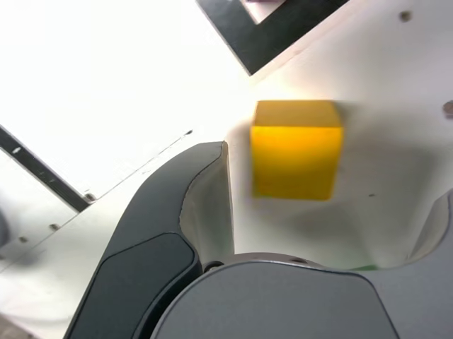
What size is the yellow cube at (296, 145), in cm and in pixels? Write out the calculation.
Physical size ~ 5.4 cm
Opposite edges: (296, 100), (296, 199)
Size in the image = 199 - 100 = 99 px
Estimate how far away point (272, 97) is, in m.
0.157
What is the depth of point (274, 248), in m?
0.217
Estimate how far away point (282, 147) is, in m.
0.128
